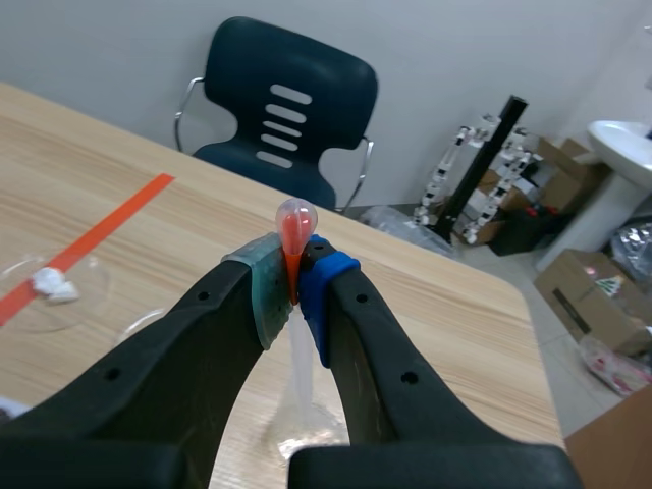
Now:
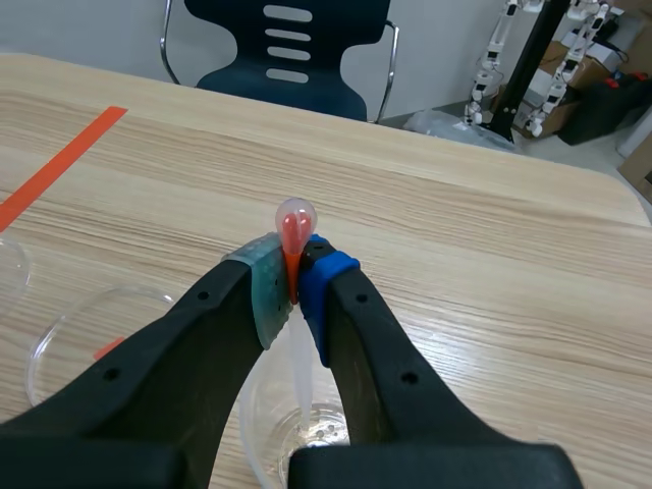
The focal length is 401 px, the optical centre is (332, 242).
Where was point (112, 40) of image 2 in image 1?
[130, 101]
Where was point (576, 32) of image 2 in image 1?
[507, 165]
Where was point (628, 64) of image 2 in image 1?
[544, 199]
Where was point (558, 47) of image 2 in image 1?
[493, 175]
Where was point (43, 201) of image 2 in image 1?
[117, 237]
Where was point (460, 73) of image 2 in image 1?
[415, 181]
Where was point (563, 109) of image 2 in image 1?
[494, 225]
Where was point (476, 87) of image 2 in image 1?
[425, 194]
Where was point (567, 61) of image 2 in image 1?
[498, 188]
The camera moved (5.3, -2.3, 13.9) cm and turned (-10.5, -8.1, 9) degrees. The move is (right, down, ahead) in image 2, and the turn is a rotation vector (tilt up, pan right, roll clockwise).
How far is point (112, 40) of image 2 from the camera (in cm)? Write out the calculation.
Same point in image 1: (130, 101)
Lens distortion: small
Corrected for the turn = (130, 101) rotated by (10.5, 8.1, -9) degrees = (160, 55)
Shift in x = 160 - 112 = 48 px
Pixels from centre = 160 - 332 = -172 px
Depth = (focal length * move right - pixels from centre * move ahead) / shift = (401 * 5.3 - (-172) * 13.9) / 48 = (2125.3 - (-2390.8)) / 48 = 4516.1 / 48 = 94.1 cm
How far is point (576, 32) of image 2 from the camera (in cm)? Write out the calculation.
Same point in image 1: (507, 165)
Lens distortion: small
Corrected for the turn = (507, 165) rotated by (10.5, 8.1, -9) degrees = (571, 40)
Shift in y = 40 - 32 = 8 px, too small to triangulate
Estimated depth: about 140.4 cm
